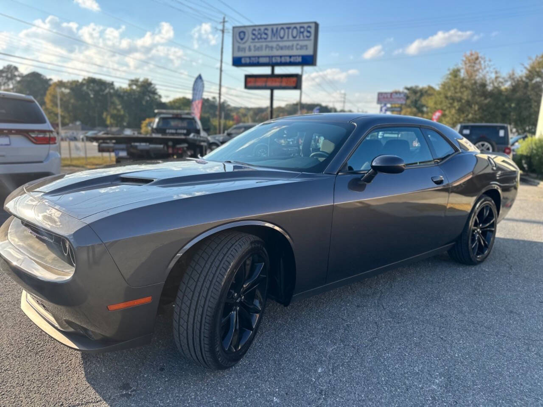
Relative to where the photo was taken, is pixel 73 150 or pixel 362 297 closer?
pixel 362 297

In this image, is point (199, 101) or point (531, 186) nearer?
point (531, 186)

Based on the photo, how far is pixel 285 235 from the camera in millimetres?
2217

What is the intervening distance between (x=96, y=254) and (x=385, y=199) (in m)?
1.98

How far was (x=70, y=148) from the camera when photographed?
1445 cm

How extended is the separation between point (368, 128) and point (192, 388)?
7.15ft

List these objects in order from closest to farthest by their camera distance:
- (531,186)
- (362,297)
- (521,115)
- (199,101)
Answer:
(362,297), (531,186), (199,101), (521,115)

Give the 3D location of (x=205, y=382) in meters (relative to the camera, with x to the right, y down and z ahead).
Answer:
(-0.36, 0.98, 2.00)

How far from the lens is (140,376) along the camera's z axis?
6.66ft

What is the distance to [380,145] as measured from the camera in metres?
2.97

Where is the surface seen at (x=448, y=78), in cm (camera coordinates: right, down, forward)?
(1490, -1055, 3091)

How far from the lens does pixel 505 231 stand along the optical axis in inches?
216

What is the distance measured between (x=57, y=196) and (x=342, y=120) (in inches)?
83.4

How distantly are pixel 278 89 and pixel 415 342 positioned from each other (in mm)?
15407

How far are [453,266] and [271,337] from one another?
246 centimetres

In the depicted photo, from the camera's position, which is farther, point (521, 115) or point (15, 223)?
point (521, 115)

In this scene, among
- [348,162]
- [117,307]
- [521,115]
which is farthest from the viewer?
[521,115]

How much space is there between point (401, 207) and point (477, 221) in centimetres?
158

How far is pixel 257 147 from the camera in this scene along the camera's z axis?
3.13 meters

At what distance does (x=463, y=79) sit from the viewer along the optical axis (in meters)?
29.5

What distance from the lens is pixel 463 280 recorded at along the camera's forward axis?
3590 mm

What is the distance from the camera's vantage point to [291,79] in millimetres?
16344

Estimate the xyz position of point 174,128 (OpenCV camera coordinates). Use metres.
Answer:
(-3.71, -2.90, 14.12)
